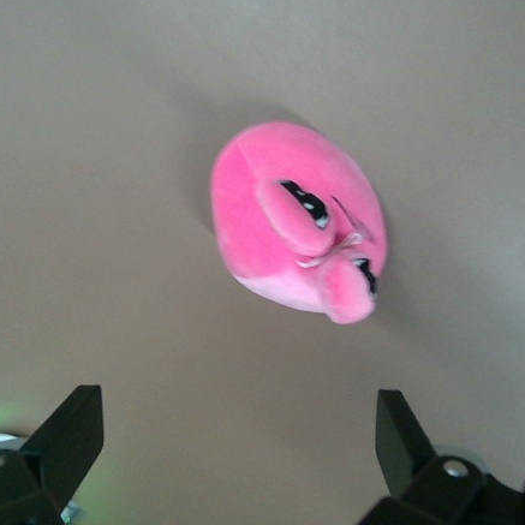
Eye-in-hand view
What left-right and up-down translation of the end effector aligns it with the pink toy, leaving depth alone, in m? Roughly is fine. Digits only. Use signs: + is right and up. (0.03, 0.07)
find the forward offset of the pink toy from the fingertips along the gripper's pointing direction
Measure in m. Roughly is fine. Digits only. 0.15
